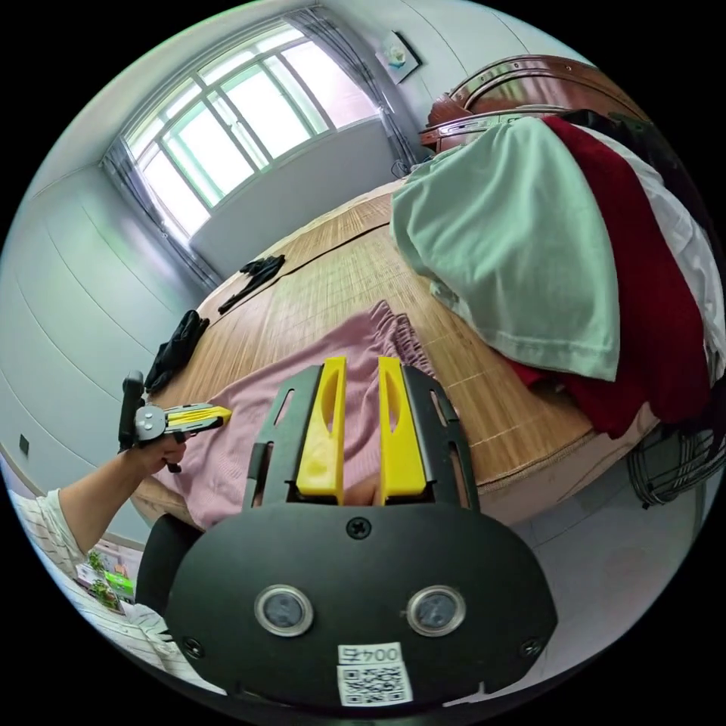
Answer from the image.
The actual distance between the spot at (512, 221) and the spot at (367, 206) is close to one hundred one centimetres.
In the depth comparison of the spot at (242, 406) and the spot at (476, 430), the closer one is the spot at (476, 430).
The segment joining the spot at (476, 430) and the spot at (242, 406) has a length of thirty-five centimetres.
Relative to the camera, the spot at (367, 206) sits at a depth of eighty-seven centimetres.
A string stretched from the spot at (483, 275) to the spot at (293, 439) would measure nineteen centimetres.
